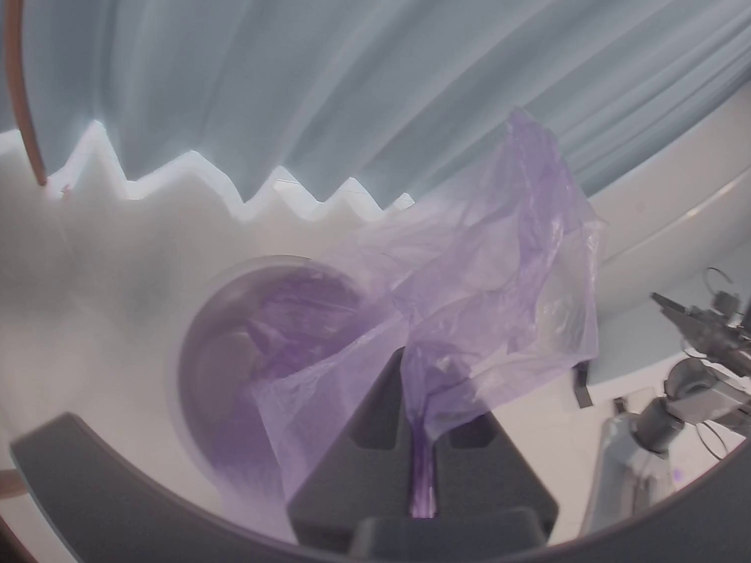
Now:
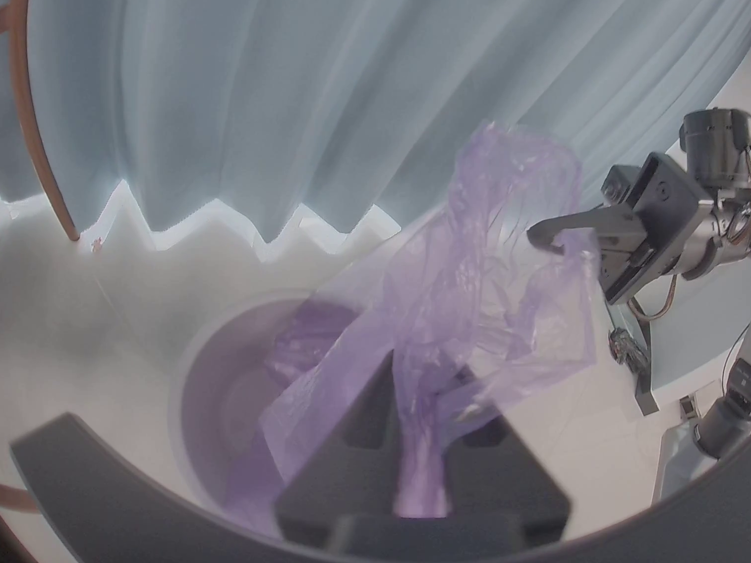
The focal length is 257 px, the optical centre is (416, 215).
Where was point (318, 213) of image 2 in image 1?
[296, 178]
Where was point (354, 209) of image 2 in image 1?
[334, 179]
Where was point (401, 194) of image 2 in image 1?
[380, 170]
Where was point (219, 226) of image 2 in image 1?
[195, 180]
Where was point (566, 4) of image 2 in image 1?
[574, 21]
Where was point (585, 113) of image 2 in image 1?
[565, 122]
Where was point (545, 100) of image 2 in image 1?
[532, 104]
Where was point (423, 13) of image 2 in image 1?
[440, 2]
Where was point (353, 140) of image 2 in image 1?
[346, 112]
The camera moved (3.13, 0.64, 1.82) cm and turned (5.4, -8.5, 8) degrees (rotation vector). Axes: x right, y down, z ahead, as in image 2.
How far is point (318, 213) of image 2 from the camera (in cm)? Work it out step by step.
Match in image 1: (296, 178)
Lens distortion: too large to triangulate
Depth ≈ 53.3 cm
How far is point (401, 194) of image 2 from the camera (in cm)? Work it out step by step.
Match in image 1: (380, 170)
Lens distortion: small
With the camera's turn undone = (380, 170) rotated by (-5.4, 8.5, -8) degrees = (414, 198)
Disparity in x = 414 − 401 = 13 px
Pixels from centre = 414 − 416 = -2 px
Depth = (focal length × move right − pixels from centre × move ahead) ÷ disparity = (257 × 3.13 − (-2) × 1.82) ÷ 13 = (804.41 − (-3.64)) ÷ 13 = 808.05 ÷ 13 = 62.2 cm
